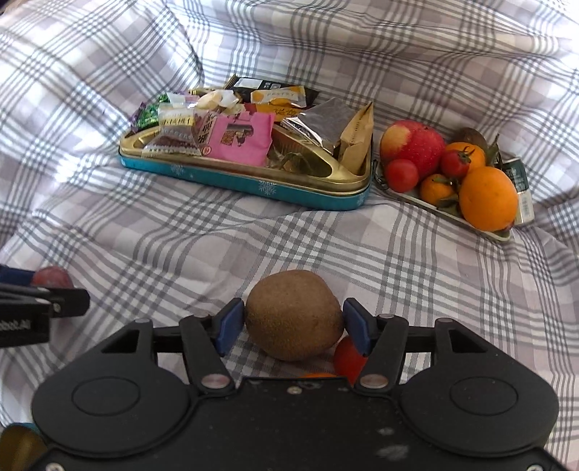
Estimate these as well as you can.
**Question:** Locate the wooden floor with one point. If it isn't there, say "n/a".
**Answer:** n/a

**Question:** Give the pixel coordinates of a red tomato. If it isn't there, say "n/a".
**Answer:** (348, 358)

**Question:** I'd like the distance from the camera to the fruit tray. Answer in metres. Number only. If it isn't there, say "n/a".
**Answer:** 0.264

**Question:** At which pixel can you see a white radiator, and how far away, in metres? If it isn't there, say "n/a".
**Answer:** n/a

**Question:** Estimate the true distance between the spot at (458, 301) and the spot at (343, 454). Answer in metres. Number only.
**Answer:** 0.208

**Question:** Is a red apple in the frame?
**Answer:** yes

